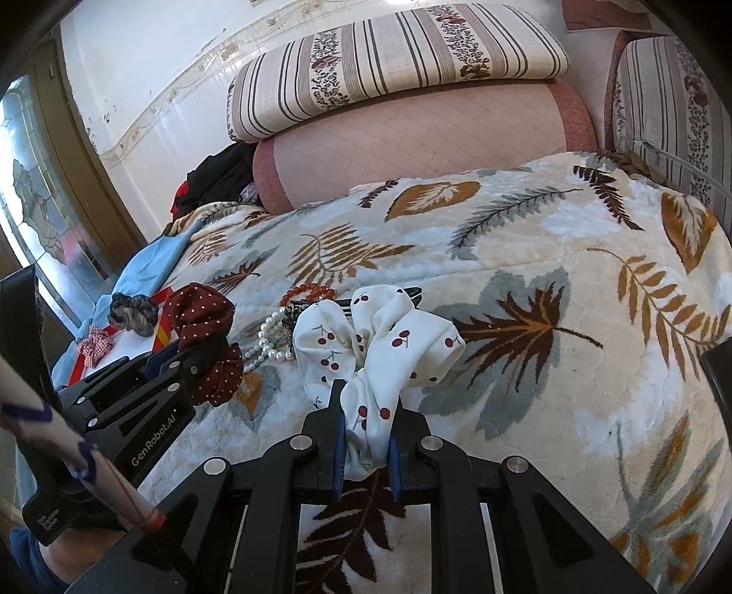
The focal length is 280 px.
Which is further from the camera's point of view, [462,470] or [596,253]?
[596,253]

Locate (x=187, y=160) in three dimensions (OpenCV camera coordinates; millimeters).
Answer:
(-668, -598, 807)

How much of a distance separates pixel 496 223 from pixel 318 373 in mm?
273

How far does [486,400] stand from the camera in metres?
0.159

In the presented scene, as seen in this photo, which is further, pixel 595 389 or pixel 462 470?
pixel 595 389

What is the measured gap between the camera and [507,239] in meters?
0.260

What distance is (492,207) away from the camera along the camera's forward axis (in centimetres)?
31.4

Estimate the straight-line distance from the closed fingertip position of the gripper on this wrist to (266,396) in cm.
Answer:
12.4

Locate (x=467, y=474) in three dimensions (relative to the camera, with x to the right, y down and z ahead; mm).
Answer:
(28, 42, 61)

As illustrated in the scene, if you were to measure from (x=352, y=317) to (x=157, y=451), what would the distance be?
0.368 ft

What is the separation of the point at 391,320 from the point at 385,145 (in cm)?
49.2

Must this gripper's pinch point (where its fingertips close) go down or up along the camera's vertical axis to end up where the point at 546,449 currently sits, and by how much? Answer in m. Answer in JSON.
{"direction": "down", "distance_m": 0.040}

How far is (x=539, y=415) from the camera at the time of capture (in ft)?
0.450

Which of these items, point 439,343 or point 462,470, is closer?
point 462,470

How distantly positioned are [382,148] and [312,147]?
0.490ft

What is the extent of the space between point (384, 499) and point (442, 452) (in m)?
0.090

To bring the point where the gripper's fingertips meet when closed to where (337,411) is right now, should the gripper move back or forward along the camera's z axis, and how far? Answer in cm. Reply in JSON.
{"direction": "back", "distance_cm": 3.5}

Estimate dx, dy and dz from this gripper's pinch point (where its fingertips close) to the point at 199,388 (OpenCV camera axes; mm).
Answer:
(-102, 9, 21)

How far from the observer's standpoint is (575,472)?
0.334 feet

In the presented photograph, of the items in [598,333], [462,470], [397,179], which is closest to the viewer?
[462,470]

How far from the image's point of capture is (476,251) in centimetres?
26.3

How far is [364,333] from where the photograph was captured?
12.5cm

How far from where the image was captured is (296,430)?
7.31 inches

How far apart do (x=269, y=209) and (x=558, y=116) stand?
0.692 metres

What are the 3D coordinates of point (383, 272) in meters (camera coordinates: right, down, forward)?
(0.022, -0.044, 0.282)

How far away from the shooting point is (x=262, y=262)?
399 millimetres

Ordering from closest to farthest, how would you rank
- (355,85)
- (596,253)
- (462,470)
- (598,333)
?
(462,470), (598,333), (596,253), (355,85)
